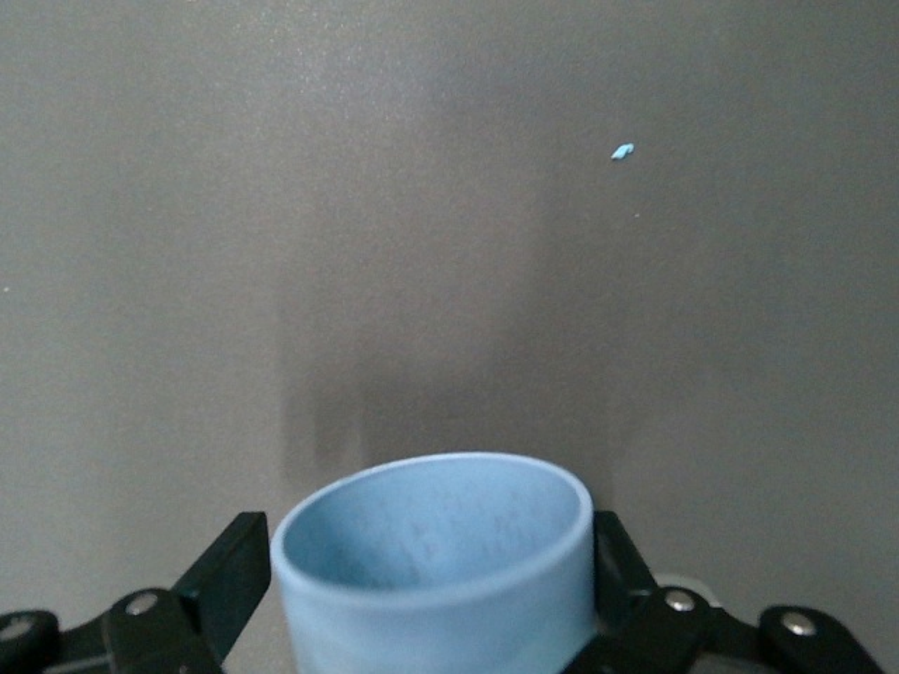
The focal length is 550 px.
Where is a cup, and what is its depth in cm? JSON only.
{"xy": [441, 562], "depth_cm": 16.2}
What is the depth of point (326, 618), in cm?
11.7
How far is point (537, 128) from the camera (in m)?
0.17
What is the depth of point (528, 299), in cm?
17.5
